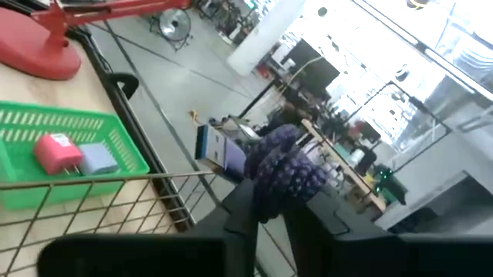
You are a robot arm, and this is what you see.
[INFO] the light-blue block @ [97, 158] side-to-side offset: left: 0.21m
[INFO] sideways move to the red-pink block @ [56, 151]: left: 0.24m
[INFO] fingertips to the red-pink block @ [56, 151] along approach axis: 0.18m
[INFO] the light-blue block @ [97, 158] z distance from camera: 0.33m
